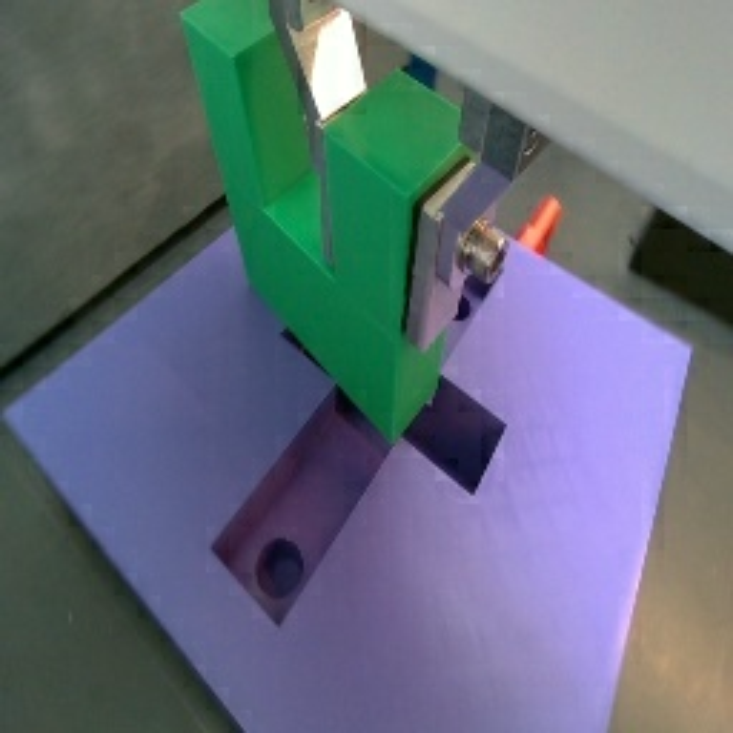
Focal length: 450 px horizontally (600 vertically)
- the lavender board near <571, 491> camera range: 0.183 meters.
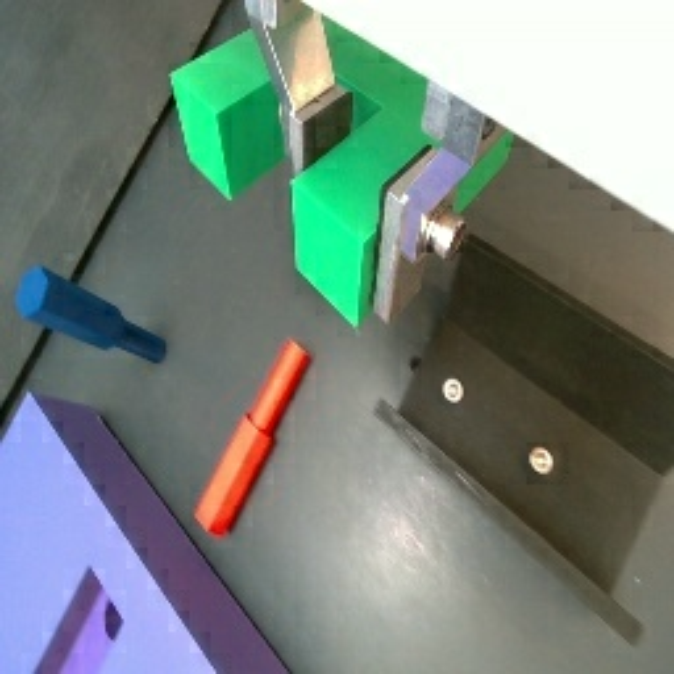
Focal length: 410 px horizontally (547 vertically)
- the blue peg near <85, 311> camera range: 0.236 meters.
